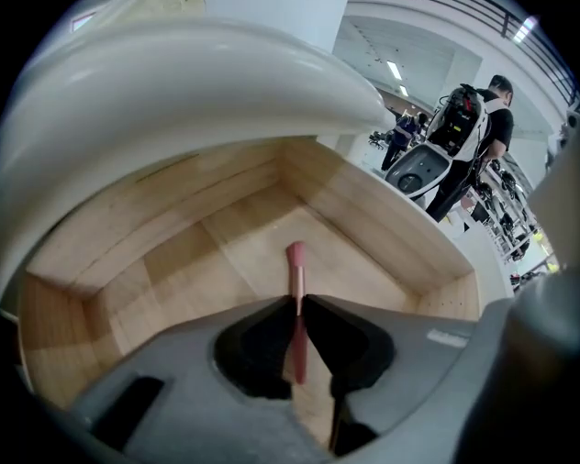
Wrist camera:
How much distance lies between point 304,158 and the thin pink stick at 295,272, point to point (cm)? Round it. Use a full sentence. The actual distance between point 304,158 and the thin pink stick at 295,272 is close to 13cm.
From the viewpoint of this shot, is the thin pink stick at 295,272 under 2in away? No.
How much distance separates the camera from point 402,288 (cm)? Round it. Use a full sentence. Relative to the camera, point 402,288 sits at a depth of 13cm.
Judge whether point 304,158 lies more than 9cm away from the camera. Yes.
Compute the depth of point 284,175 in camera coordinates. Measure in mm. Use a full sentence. Looking through the camera, point 284,175 is about 188mm away.
